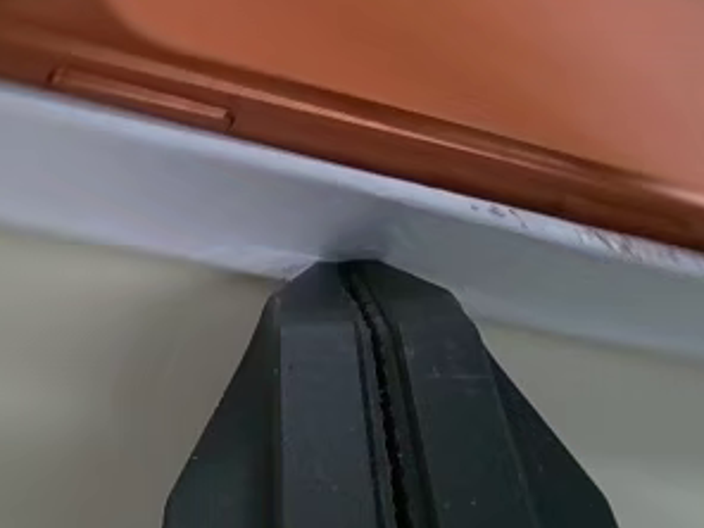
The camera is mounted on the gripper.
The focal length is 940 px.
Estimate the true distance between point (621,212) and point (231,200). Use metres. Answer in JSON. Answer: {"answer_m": 0.042}
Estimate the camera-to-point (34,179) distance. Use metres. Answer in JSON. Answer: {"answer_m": 0.084}
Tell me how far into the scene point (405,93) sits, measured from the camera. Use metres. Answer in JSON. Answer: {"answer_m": 0.091}
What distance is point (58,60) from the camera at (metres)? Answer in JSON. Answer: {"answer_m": 0.078}
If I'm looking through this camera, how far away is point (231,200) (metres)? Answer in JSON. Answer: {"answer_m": 0.088}
